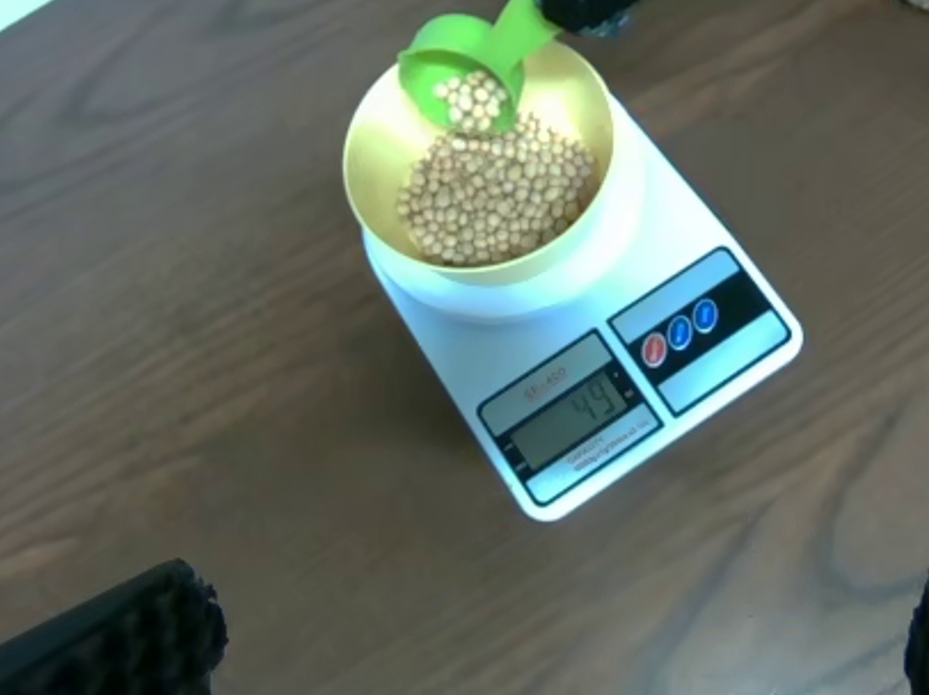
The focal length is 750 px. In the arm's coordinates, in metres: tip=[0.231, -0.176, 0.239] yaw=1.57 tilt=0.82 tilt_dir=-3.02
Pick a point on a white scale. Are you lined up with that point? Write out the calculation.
White scale: pixel (737, 360)
Where the gripper would land if lowered vertically: (634, 628)
Gap right in the picture: about 0.050 m
Gap up in the picture: about 0.116 m
Picture right, in the arm's axes = (cos(yaw), sin(yaw)) = (cos(1.57), sin(1.57)) = (0.001, 1.000)
Picture up, in the arm's axes = (-sin(yaw), cos(yaw)) = (-1.000, 0.001)
Move = gap right * picture right + gap up * picture up = 0.050 * (0.001, 1.000) + 0.116 * (-1.000, 0.001) = (-0.116, 0.050) m
New position = tip + move = (0.231, -0.176) + (-0.116, 0.050) = (0.115, -0.126) m
Length of the move = sqrt((-0.116)^2 + 0.050^2) = 0.126 m
Lined up (within 0.02 m)? 0.126 >= 0.02, so no
